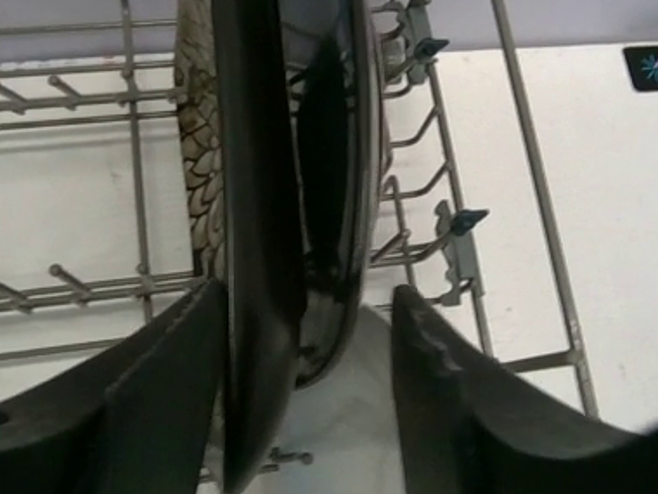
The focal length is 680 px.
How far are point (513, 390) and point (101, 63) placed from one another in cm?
35.7

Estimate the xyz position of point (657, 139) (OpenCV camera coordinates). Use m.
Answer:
(0.215, -0.070, 0.437)

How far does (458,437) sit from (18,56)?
0.375m

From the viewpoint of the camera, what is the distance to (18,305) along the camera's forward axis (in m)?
0.333

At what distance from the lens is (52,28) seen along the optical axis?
360mm

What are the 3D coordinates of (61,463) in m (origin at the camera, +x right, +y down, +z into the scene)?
(-0.026, 0.021, 0.066)

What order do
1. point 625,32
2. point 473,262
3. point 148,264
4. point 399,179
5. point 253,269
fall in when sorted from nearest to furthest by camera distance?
point 253,269, point 473,262, point 148,264, point 399,179, point 625,32

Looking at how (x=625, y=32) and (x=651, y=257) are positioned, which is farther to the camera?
(x=625, y=32)

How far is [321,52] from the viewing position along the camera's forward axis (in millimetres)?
176

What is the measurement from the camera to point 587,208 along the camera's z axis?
1.369 feet

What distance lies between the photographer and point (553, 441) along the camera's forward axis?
6.6 cm

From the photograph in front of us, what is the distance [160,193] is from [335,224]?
0.734ft

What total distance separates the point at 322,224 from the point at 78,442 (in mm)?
108

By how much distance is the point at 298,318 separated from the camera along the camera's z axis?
0.554 feet

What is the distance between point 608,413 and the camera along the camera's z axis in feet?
1.265

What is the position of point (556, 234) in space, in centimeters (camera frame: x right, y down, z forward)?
(7.9, -0.4, 23.5)

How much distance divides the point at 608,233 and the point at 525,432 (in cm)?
37.7

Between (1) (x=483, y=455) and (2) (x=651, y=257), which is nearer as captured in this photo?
(1) (x=483, y=455)

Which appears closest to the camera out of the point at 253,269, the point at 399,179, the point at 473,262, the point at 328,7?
the point at 253,269

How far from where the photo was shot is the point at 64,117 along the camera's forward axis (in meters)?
0.374

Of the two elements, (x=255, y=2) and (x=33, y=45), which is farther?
(x=33, y=45)

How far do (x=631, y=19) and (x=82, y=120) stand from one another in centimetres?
35.0

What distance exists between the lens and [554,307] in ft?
1.304
